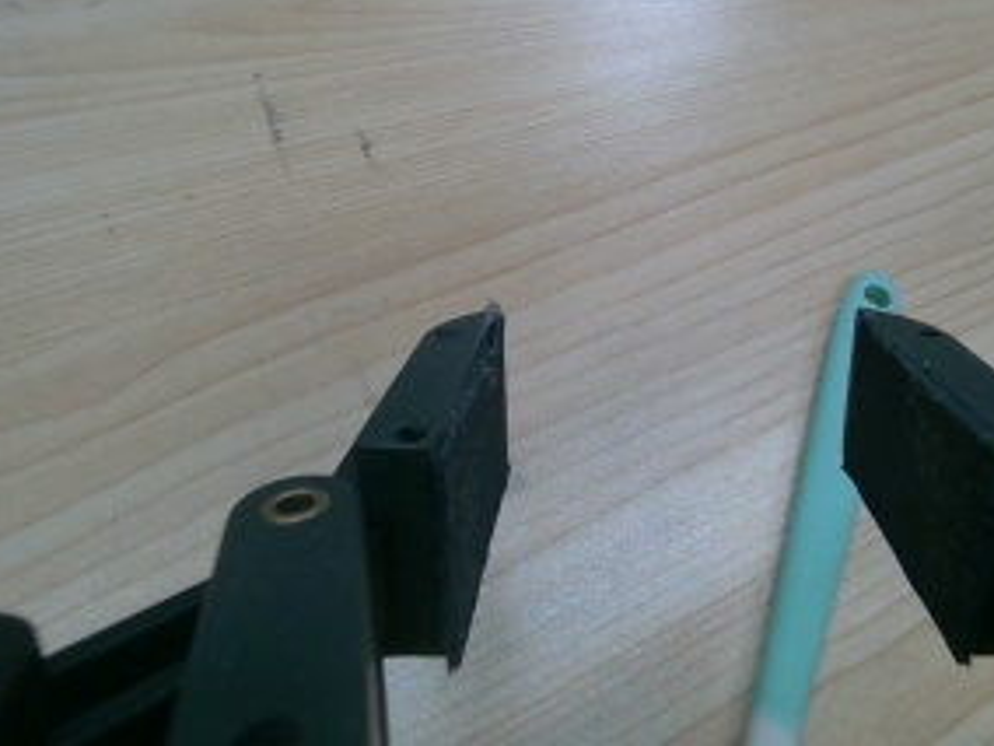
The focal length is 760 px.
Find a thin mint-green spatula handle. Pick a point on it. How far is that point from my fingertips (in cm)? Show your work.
Where the fingertips would meet: pixel (664, 376), depth: about 11.4 cm
Thin mint-green spatula handle: pixel (820, 520), depth: about 16.0 cm
Ahead = object depth - fingertip depth = 16.0 - 11.4 = 4.6 cm
Right of the fingertips: about 3.7 cm
Down from the fingertips: about 3.3 cm
Straight-line distance = sqrt(ahead^2 + right^2 + down^2) = sqrt(4.6^2 + 3.7^2 + 3.3^2) = 6.8 cm
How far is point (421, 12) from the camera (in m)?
0.237
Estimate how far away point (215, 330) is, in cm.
17.1
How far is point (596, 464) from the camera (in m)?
0.163
